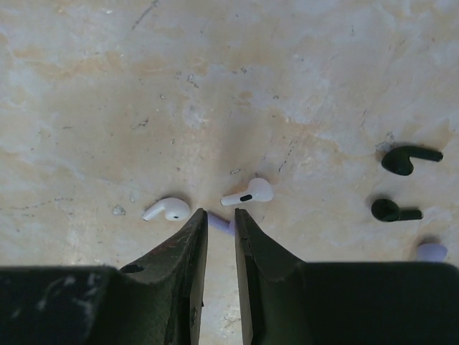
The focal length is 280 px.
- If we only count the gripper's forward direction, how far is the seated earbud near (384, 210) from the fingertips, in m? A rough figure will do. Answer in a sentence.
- The remaining forward travel before the fingers are even with the seated earbud near (384, 210) is 0.01 m.
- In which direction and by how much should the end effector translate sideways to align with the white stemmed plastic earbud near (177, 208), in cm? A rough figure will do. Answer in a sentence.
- Relative to the jaws, the side-to-side position of the white stemmed plastic earbud near (177, 208) is 3 cm to the left.
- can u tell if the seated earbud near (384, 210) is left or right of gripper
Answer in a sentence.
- Aligning the TCP with the seated earbud near (384, 210) requires a shift to the right.
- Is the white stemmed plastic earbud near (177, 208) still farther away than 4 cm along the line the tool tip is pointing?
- No.
